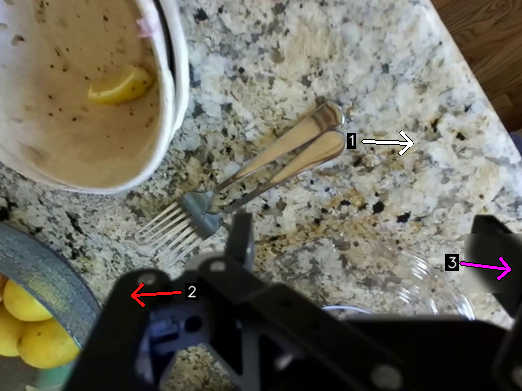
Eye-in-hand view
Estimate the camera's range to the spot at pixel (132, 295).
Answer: Approximately 4.0 inches.
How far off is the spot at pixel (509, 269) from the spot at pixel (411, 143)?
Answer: The distance is about 6.9 inches.
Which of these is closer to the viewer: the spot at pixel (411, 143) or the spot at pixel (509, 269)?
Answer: Going with the spot at pixel (509, 269).
